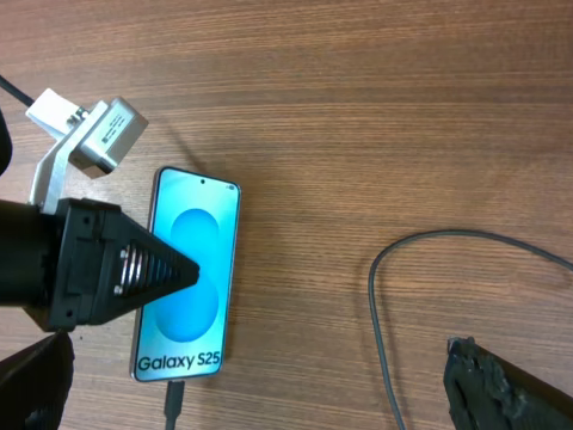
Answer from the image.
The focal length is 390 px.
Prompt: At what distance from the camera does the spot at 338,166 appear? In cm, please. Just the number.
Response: 31

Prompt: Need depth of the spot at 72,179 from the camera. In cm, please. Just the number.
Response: 34

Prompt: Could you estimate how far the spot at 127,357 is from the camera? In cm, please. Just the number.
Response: 31

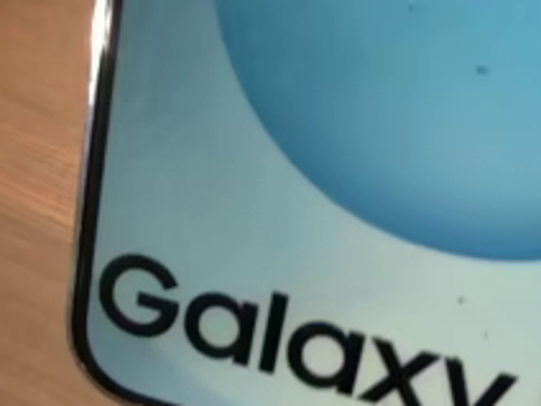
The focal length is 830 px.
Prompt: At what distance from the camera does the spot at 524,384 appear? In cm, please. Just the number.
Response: 7

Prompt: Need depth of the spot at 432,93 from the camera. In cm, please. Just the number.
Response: 7

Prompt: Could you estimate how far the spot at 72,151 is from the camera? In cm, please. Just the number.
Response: 40

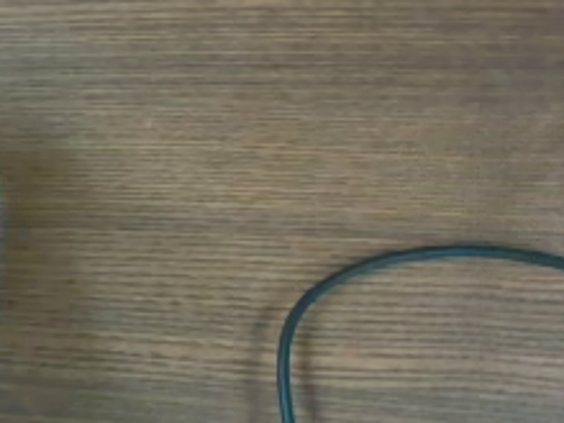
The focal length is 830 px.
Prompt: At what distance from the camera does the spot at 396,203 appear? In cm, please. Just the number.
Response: 31

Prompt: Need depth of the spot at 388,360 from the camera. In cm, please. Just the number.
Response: 30

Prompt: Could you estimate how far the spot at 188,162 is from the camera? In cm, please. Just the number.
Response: 31

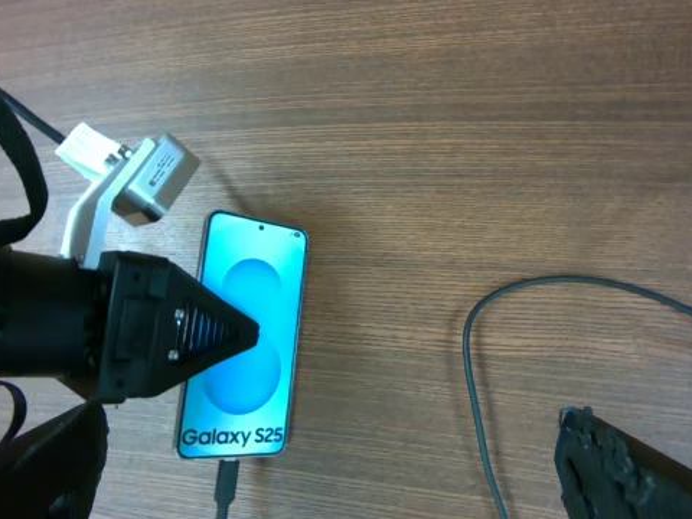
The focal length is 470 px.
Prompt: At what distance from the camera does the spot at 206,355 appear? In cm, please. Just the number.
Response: 25

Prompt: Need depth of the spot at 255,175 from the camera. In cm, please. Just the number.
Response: 34

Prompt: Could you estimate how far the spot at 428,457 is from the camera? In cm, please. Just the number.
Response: 28

